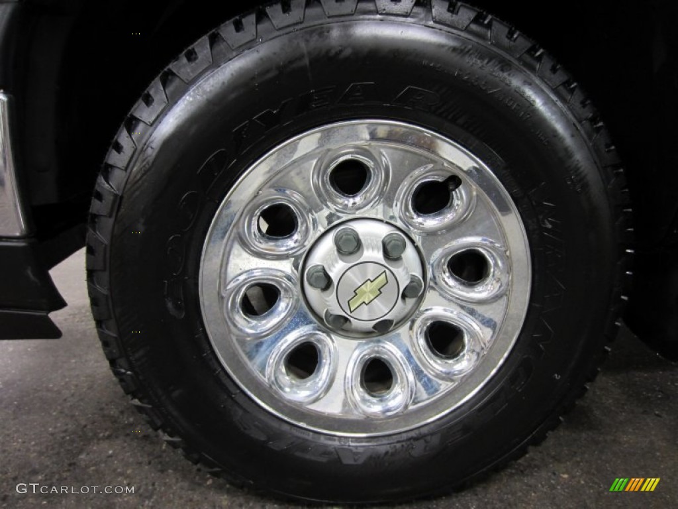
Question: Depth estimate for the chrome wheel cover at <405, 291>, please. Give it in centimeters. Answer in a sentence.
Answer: The distance from the camera to the chrome wheel cover at <405, 291> is 98.7 cm.

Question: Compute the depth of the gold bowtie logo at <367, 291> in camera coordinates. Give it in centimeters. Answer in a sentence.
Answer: In this image, the depth of the gold bowtie logo at <367, 291> is roughly 97.8 cm.

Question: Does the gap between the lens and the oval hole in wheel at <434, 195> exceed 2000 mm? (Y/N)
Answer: N.

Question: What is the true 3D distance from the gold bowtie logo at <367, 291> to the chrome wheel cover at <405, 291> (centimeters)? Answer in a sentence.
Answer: The chrome wheel cover at <405, 291> lies at a distance from the gold bowtie logo at <367, 291> of about 5.4 cm.

